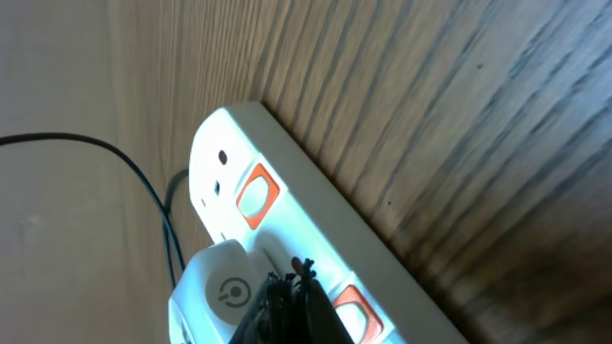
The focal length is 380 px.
the point at (262, 48) vs the point at (161, 29) farther - The point at (161, 29)
real distance the point at (262, 48) to the point at (269, 121) - 3.1 cm
the point at (371, 175) range from camera - 12.4 cm
the point at (356, 126) depth value - 12.3 cm
measured distance the point at (161, 29) to the point at (371, 175) - 19.0 cm
depth to the point at (278, 64) - 14.9 cm
